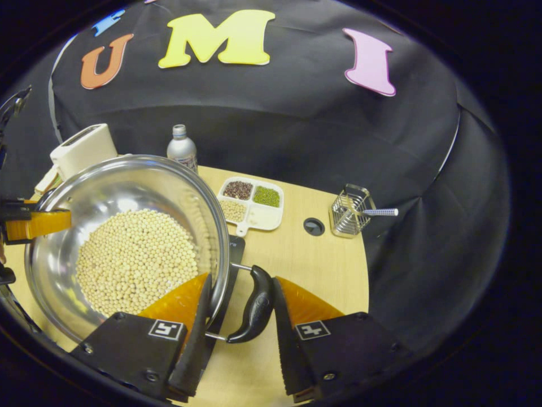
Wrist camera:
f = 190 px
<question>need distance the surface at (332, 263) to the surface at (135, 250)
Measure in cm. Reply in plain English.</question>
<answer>A string stretched from the surface at (332, 263) to the surface at (135, 250) would measure 35.1 centimeters.</answer>
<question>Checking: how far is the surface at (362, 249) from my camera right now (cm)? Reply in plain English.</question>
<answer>From the viewpoint of this photo, the surface at (362, 249) is 38.7 centimeters away.</answer>
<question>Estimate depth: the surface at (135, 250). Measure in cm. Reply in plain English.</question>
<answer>From the viewpoint of this photo, the surface at (135, 250) is 16.8 centimeters away.</answer>
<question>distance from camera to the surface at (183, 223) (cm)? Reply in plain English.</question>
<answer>The surface at (183, 223) has a depth from the camera of 19.9 centimeters.</answer>
